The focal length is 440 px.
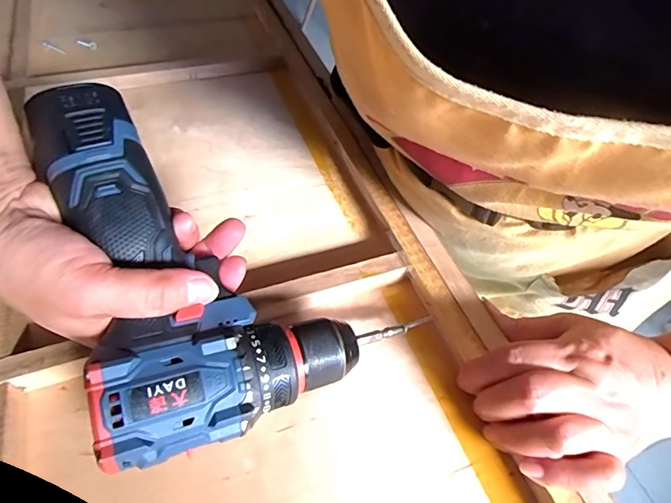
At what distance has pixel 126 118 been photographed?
0.812 ft

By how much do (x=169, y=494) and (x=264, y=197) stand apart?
22.5cm

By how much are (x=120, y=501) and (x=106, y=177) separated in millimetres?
168

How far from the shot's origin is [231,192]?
1.214ft

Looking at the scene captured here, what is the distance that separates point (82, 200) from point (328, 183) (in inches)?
8.27

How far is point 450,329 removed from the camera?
29.4 cm

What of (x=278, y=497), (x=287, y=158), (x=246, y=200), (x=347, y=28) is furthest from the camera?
(x=287, y=158)

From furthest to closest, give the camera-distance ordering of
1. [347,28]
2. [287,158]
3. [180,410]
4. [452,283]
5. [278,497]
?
1. [287,158]
2. [452,283]
3. [278,497]
4. [180,410]
5. [347,28]

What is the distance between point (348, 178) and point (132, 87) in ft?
0.809

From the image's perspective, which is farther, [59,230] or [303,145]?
[303,145]

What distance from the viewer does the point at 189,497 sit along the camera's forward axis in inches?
9.14

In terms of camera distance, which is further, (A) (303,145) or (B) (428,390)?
(A) (303,145)

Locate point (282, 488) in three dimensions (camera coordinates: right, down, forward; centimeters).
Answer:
(-2.9, 12.8, 23.8)

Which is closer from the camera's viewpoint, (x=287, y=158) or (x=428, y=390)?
(x=428, y=390)

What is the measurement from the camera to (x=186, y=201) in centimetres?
36.0

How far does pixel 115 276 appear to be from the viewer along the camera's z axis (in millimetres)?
205

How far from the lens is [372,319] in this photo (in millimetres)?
307

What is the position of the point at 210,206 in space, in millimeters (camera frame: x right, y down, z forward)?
(-103, -36, 360)

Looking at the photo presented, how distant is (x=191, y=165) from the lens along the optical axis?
390mm

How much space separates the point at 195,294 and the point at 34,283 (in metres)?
0.069

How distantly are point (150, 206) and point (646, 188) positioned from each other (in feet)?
0.715

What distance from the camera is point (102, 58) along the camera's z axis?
48.1 centimetres

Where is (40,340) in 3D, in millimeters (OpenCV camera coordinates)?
(-194, 59, 290)
